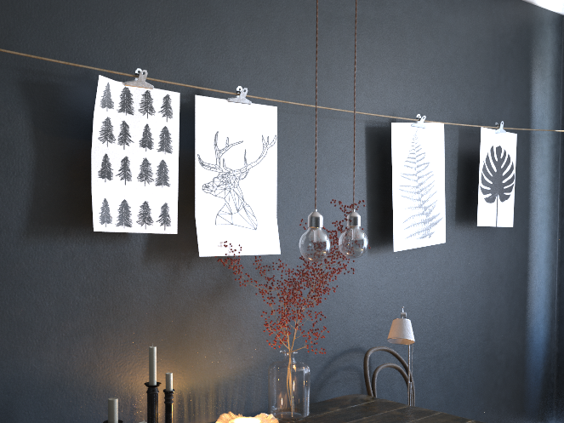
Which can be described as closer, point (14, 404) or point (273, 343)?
point (14, 404)

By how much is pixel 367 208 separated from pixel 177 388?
1.43 metres

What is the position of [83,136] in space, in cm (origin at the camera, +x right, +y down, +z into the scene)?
(-73, -28, 277)

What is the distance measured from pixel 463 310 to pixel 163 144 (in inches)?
94.9

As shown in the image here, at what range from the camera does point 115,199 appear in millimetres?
2754

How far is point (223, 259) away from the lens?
3.25 m

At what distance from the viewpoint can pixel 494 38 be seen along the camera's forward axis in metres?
4.76

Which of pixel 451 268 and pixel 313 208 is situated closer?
pixel 313 208

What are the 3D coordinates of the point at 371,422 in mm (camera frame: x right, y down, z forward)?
(373, 882, 3149)

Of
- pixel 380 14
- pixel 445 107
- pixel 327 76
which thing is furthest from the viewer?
pixel 445 107

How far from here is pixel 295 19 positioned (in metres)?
3.55

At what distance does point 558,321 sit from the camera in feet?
17.6

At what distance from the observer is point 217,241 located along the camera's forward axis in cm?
308

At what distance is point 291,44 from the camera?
11.6 feet

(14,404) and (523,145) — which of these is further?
(523,145)

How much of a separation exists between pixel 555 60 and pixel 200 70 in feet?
10.1

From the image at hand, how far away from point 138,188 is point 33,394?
2.77 feet

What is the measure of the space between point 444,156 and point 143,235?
2106 mm

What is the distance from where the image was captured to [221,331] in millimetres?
3239

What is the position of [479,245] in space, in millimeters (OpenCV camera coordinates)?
(1192, 210, 4674)

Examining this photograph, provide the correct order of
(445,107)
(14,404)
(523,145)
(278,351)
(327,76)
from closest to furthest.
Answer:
(14,404) → (278,351) → (327,76) → (445,107) → (523,145)

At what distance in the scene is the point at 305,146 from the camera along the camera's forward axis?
11.8ft

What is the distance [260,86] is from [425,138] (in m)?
1.13
